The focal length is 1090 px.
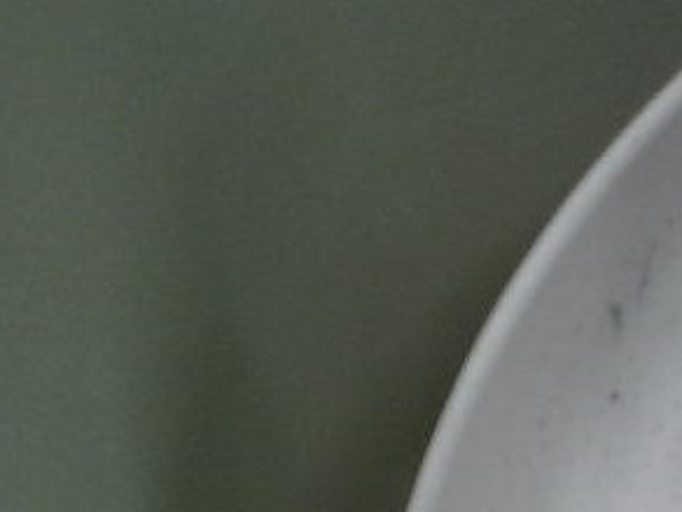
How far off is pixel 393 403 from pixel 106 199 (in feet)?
0.163

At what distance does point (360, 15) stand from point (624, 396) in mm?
65

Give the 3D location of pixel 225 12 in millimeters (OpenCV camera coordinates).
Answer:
(-16, -33, 150)

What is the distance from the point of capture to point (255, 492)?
6.10 inches

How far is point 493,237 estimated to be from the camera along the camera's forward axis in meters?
0.157

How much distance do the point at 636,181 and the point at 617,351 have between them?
0.080 feet

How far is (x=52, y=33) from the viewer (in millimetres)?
147

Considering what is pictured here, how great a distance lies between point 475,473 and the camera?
0.465 ft

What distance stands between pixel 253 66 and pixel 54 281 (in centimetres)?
4.0

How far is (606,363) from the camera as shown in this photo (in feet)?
0.487

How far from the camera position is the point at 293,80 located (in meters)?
0.152

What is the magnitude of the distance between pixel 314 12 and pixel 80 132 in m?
0.036

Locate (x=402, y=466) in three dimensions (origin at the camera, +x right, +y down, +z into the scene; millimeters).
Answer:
(9, 31, 158)

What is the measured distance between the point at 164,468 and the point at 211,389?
1.3 cm

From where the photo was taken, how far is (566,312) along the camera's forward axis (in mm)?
143

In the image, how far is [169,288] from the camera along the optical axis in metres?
0.151

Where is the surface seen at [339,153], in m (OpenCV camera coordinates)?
(0.000, -0.014, 0.153)

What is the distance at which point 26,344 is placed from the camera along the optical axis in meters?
0.150
